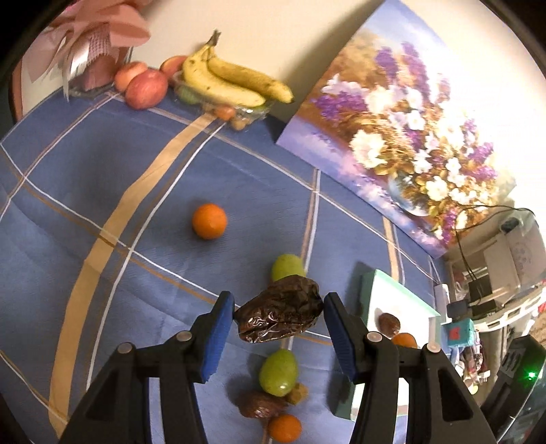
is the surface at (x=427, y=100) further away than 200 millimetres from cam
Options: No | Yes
Yes
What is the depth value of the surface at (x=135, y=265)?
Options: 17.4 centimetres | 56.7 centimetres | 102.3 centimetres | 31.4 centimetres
17.4 centimetres
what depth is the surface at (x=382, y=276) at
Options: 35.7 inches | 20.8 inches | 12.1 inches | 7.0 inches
12.1 inches
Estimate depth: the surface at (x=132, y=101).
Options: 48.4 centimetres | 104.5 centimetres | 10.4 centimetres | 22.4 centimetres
22.4 centimetres
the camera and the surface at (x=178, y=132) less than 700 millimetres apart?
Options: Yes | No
Yes
